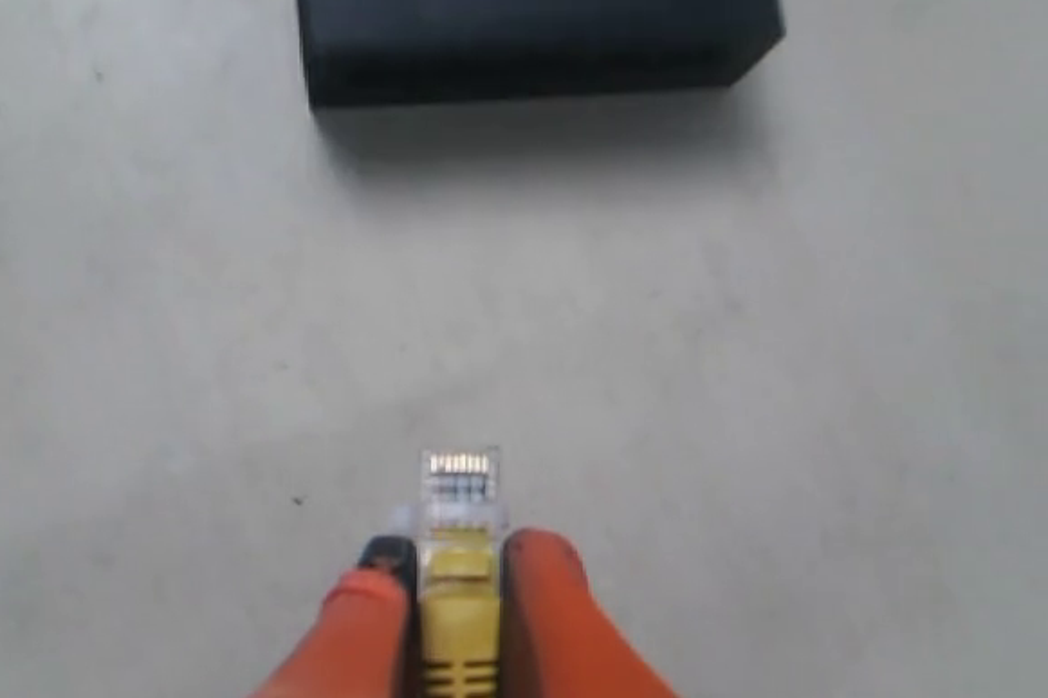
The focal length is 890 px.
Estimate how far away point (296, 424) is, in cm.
15.9
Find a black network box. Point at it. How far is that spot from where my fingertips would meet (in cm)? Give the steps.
Where the fingertips would meet: pixel (464, 602), depth: about 12.0 cm
Black network box: pixel (534, 35), depth: about 14.4 cm
Ahead = object depth - fingertip depth = 14.4 - 12.0 = 2.4 cm
Right of the fingertips: about 1.1 cm
Down from the fingertips: about -8.5 cm
Total distance = sqrt(ahead^2 + right^2 + down^2) = sqrt(2.4^2 + 1.1^2 + (-8.5)^2) = 8.9 cm
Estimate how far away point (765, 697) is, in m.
0.164
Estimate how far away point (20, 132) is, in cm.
16.0
